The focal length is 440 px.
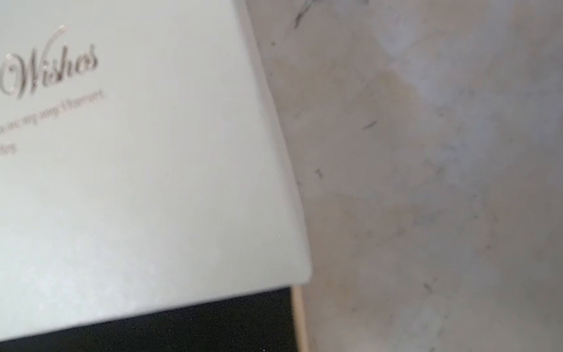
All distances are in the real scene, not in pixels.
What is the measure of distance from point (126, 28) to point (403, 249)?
0.084 meters

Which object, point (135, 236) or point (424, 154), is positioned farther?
point (424, 154)

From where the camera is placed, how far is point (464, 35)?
109 millimetres

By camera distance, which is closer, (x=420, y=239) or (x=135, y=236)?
(x=135, y=236)

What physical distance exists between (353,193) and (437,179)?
20mm

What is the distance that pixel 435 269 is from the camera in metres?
0.122

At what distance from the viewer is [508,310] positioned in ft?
0.405

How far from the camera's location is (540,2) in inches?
4.24

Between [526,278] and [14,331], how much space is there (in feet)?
0.392

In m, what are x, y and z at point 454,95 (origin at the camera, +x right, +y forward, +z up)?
(0.039, 0.112, 0.018)

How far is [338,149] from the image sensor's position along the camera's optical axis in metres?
0.115

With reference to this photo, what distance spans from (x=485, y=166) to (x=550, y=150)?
1.3 cm

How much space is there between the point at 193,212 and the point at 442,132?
0.210 feet

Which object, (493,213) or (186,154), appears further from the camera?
(493,213)

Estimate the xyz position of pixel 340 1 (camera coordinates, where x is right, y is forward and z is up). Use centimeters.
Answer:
(1.3, 10.8, 3.9)

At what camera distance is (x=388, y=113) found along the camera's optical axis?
113 mm

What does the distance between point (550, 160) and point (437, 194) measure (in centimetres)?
2.5

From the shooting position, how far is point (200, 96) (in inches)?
3.17

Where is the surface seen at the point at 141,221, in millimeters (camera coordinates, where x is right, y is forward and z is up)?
(-28, 85, -9)

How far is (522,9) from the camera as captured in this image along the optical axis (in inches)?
4.25

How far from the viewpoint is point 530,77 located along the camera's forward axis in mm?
111
